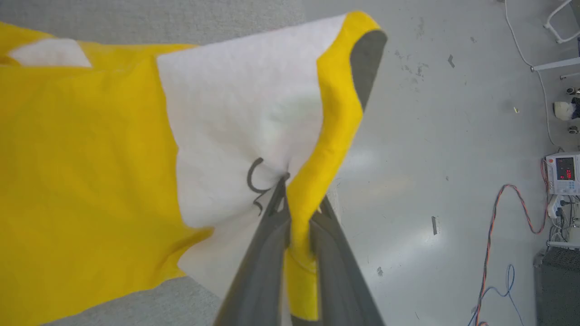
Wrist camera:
In terms of distance to the camera, between the spot at column 106, row 191 and the spot at column 117, row 12 the larger belongs to the spot at column 117, row 12.
The real-world distance between the spot at column 181, row 303 and the spot at column 234, row 22 is approximately 22.6 cm.
Between the spot at column 234, row 22 and the spot at column 119, row 217, the greater distance from the camera belongs to the spot at column 234, row 22.
Measured from the camera, the spot at column 105, row 34 is 14.2 cm away.
The camera is separated from the spot at column 106, row 313 by 14.3 cm.
Looking through the camera, the spot at column 181, row 303 is about 16.4 cm away.
